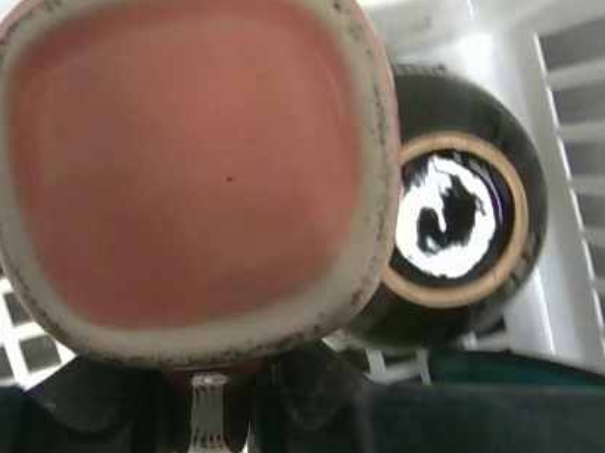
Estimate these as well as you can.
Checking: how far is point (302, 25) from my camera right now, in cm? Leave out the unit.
7.9

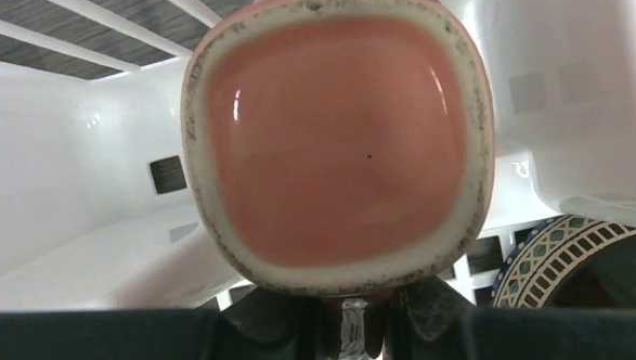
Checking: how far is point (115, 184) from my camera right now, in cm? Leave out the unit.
20.4

